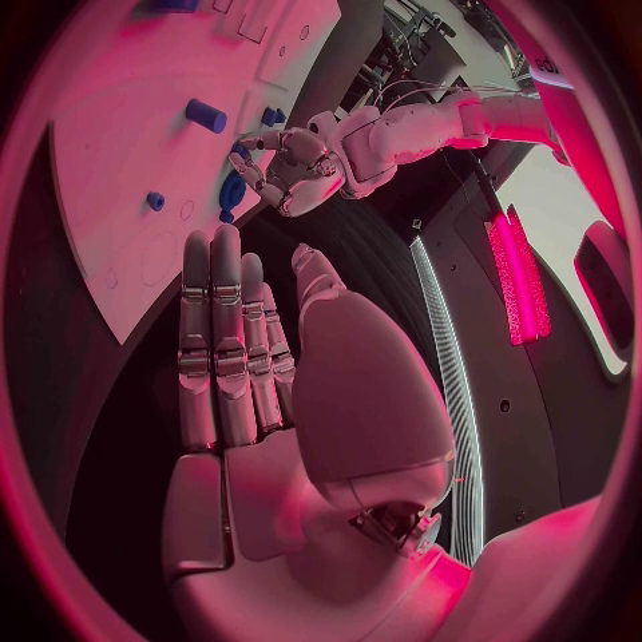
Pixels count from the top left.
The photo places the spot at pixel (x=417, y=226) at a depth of 287cm.
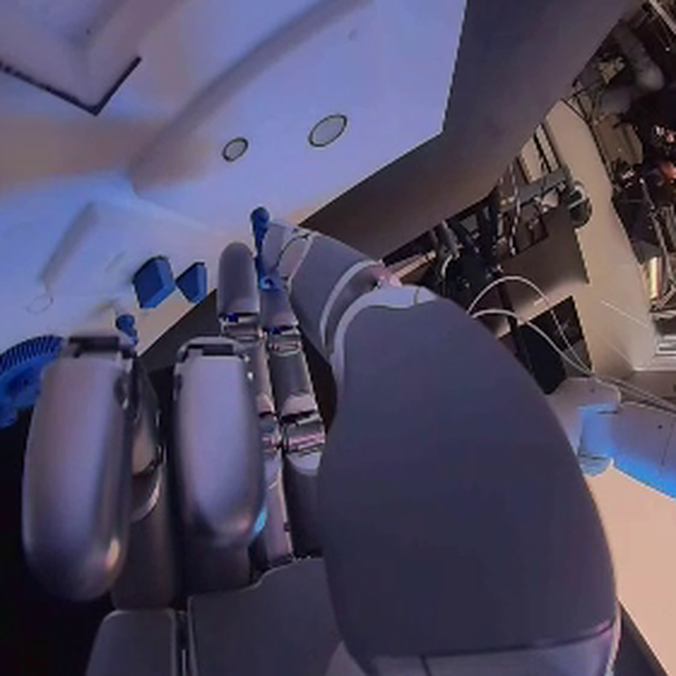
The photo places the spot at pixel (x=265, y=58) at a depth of 10cm.
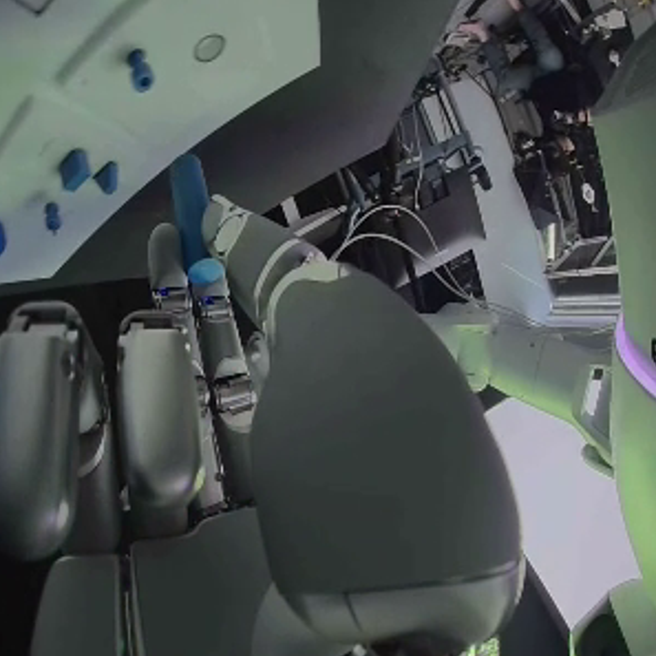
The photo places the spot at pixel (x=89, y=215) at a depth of 24cm.
